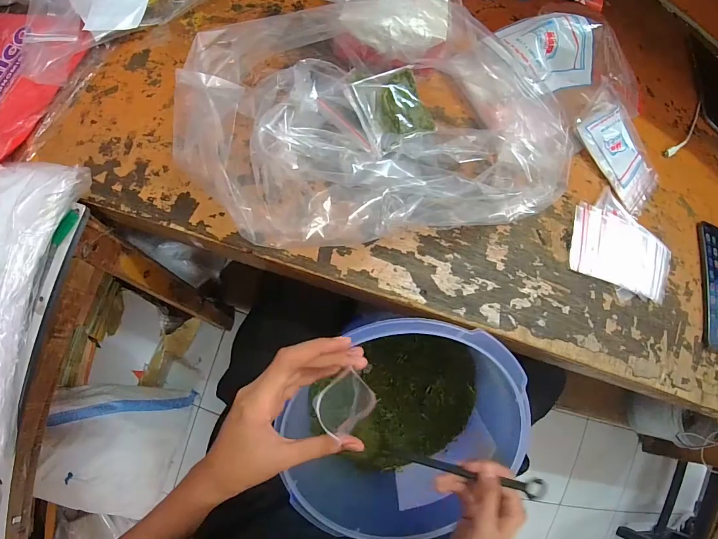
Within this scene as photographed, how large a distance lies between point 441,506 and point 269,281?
36.9 centimetres

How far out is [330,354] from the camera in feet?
0.851

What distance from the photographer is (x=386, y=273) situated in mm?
357

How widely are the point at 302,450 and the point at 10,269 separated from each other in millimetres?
312

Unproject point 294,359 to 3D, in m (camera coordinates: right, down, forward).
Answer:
(-0.041, 0.058, 0.252)

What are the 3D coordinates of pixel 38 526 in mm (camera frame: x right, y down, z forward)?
(-941, 778, 730)

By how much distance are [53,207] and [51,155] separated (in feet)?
0.344

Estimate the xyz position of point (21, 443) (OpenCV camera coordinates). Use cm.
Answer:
(-35.0, 18.3, 28.2)

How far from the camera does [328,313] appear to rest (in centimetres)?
56.5

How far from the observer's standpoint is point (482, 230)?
377mm

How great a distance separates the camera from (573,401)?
1.113 m

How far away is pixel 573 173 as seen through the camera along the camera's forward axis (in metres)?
0.397

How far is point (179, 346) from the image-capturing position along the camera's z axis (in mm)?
1011

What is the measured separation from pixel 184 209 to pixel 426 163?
0.236 meters

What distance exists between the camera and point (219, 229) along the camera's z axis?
0.351 meters

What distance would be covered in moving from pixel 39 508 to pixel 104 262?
3.358 ft

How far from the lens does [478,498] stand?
0.297 m
